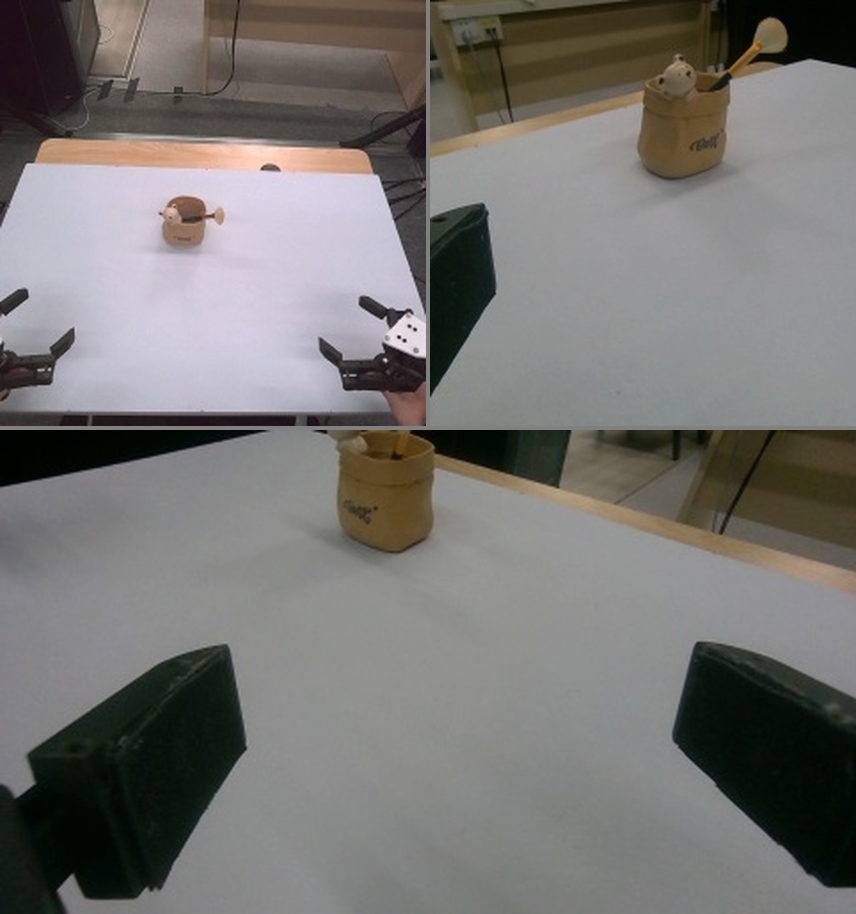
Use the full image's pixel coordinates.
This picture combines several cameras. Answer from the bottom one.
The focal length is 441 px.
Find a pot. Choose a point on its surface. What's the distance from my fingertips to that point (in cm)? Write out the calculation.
Where the fingertips would meet: at (461, 697), depth ≈ 11.2 cm
Pot: at (387, 499), depth ≈ 34.5 cm
Ahead = object depth − fingertip depth = 34.5 − 11.2 = 23.3 cm
Right of the fingertips ≈ -3.9 cm
Down from the fingertips ≈ -14.2 cm
Total distance = √(ahead² + right² + down²) = √(23.3² + (-3.9)² + (-14.2)²) = 27.6 cm
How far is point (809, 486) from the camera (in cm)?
119.7
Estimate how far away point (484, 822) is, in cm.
19.4
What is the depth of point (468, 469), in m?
0.603
